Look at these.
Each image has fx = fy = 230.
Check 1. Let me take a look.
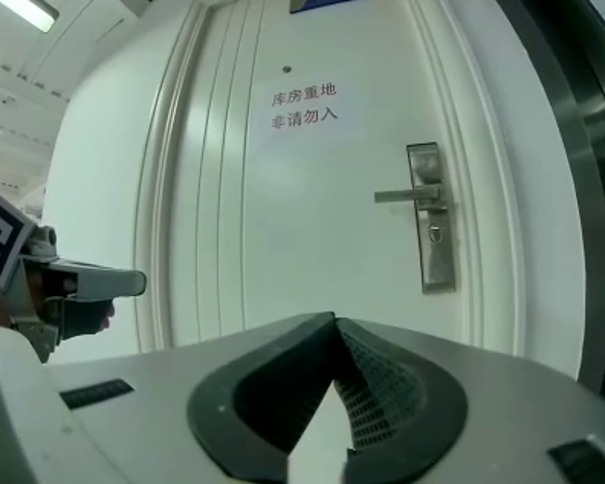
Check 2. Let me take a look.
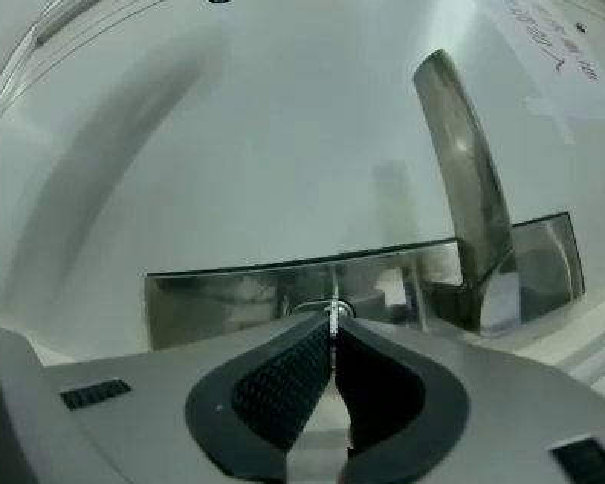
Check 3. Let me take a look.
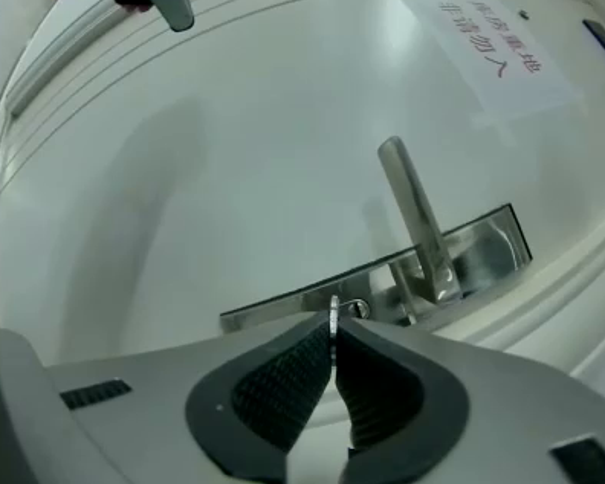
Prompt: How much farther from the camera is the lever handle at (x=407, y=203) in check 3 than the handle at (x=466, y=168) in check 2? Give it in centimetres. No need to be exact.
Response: 8 centimetres

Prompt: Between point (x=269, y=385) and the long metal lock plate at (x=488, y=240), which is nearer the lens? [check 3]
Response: point (x=269, y=385)

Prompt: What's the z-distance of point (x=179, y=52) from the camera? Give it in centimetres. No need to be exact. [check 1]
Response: 71 centimetres

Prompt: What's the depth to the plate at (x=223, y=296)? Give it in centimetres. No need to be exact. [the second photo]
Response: 15 centimetres

